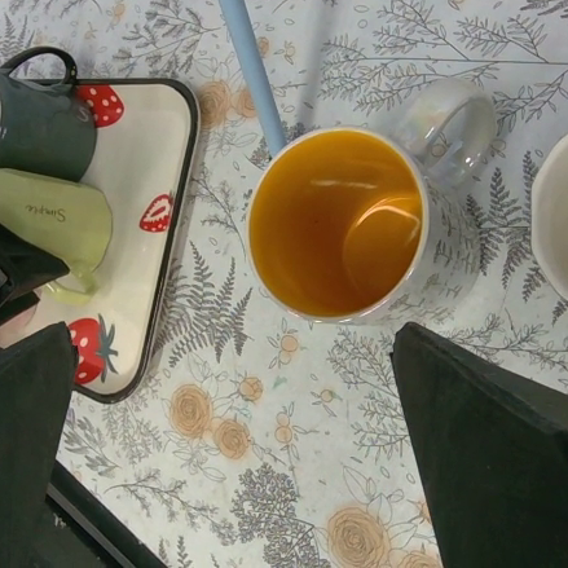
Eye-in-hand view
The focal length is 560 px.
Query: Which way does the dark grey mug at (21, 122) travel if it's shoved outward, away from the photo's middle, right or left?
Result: left
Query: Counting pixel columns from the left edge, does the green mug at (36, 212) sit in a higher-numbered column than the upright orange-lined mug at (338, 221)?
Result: no
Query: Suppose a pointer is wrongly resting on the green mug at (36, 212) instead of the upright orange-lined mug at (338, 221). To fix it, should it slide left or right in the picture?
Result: right
